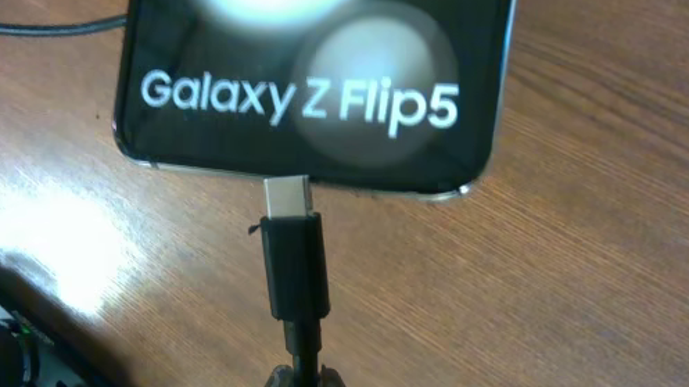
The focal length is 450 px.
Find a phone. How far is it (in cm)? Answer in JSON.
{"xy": [323, 78], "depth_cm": 8.1}
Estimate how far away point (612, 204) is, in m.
0.27
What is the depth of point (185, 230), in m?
0.34
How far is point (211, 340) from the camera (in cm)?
32.7
